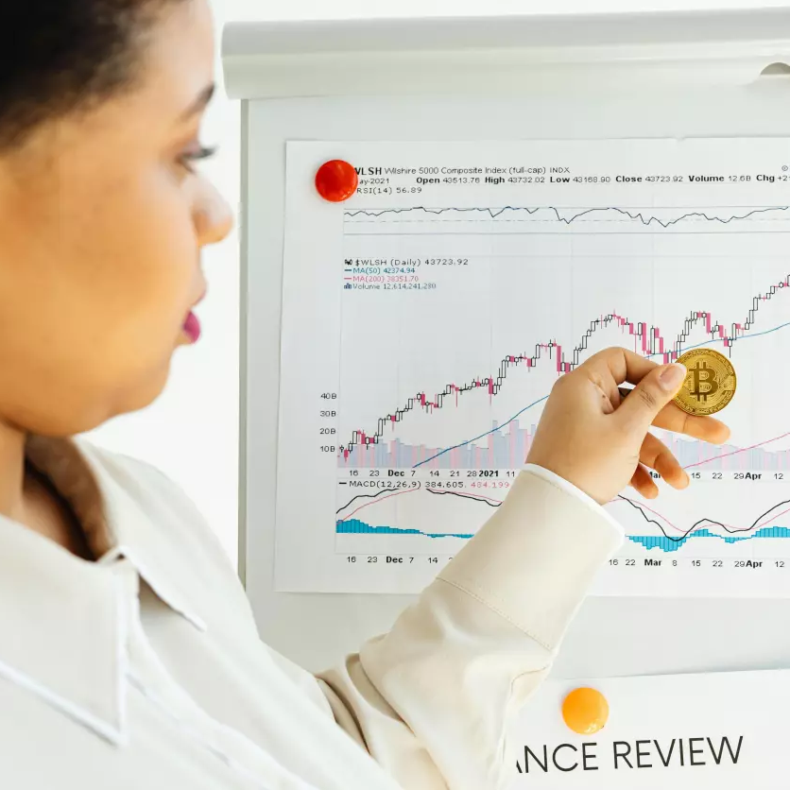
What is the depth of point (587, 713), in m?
0.679
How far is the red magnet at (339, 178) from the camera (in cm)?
70.9
